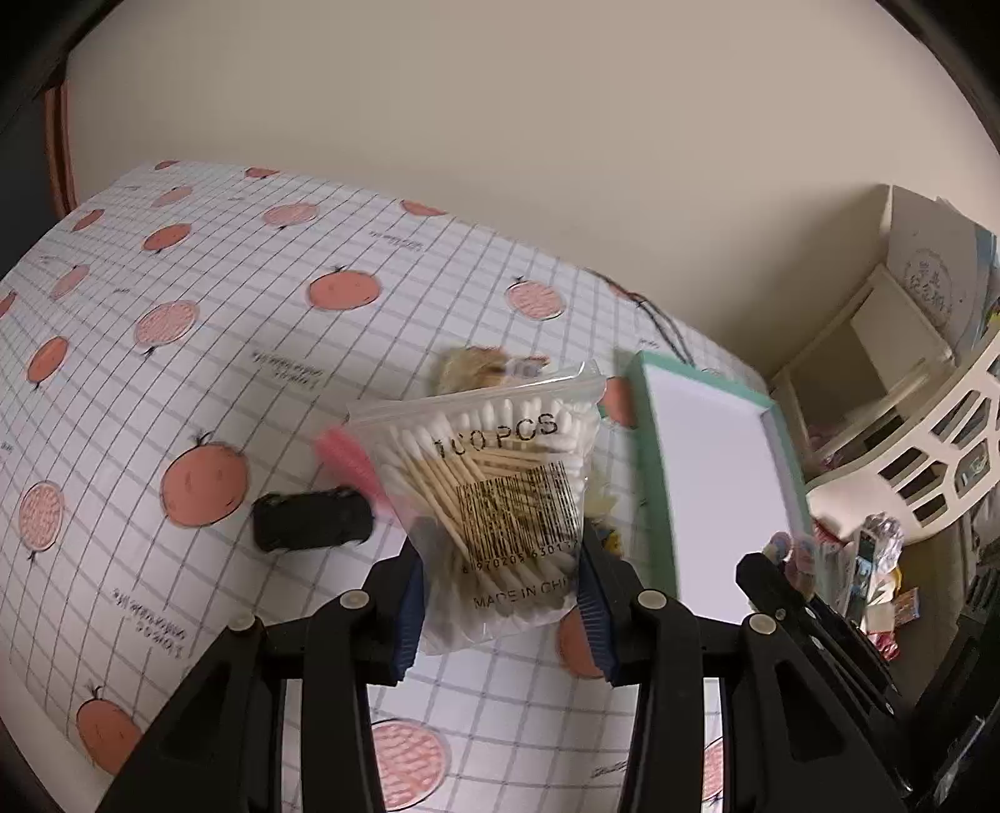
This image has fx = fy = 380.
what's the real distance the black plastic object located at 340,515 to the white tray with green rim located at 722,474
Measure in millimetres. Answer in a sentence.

My estimate is 345 millimetres.

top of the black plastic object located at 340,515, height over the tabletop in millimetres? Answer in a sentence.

It reaches 27 millimetres.

